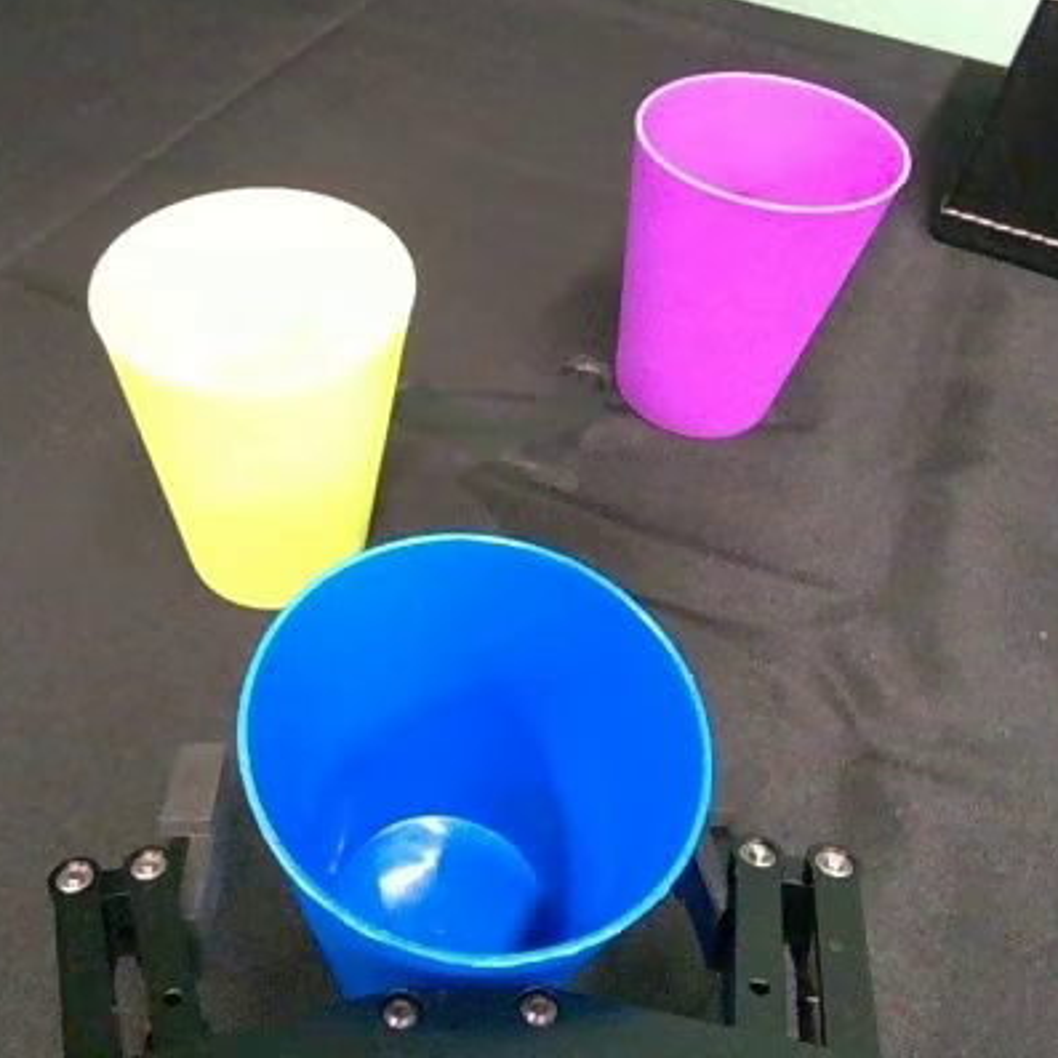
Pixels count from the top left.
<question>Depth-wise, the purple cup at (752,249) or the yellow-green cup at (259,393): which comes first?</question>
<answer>The yellow-green cup.</answer>
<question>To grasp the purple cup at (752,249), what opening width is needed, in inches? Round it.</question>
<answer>2 in.</answer>
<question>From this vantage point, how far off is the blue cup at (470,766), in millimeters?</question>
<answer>187 mm.</answer>
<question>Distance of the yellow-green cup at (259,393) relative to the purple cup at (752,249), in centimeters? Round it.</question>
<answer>12 cm.</answer>
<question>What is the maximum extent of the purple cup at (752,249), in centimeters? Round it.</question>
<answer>9 cm.</answer>
